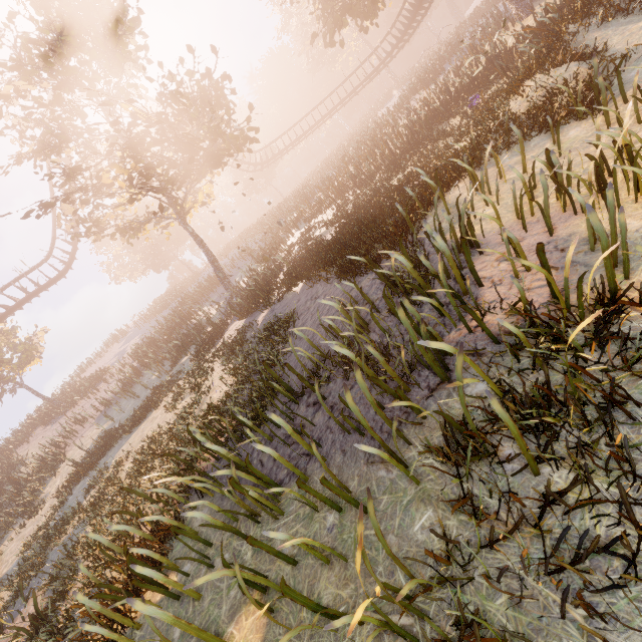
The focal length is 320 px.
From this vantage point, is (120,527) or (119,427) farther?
(119,427)

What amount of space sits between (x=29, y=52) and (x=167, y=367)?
15200 mm

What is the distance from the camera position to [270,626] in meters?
3.14

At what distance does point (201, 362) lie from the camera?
1459 cm

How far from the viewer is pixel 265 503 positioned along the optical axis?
4.05 m

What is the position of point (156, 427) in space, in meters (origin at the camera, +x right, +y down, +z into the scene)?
(-6.45, 4.20, 12.63)

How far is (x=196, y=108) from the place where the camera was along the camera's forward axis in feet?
50.1

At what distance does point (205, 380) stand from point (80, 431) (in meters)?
15.8

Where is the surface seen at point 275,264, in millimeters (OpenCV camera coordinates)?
(-2764, -3432, 19438)

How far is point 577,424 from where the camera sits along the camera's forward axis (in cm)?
253

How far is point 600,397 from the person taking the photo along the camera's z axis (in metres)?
2.59

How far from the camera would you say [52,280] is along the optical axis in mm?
24672

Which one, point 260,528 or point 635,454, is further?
point 260,528

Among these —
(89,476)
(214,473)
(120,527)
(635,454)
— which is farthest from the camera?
(89,476)

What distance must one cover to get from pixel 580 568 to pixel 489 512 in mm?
600

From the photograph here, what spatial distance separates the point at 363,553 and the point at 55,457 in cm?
2478

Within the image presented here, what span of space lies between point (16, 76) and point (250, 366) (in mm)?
16385

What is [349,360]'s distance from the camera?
535 centimetres

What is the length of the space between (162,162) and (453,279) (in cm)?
1458

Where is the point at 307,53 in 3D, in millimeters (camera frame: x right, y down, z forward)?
(-1988, -39246, 47125)

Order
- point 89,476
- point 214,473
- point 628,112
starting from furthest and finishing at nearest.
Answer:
point 89,476
point 628,112
point 214,473

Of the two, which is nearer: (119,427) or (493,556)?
(493,556)

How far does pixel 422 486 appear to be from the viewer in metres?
3.01
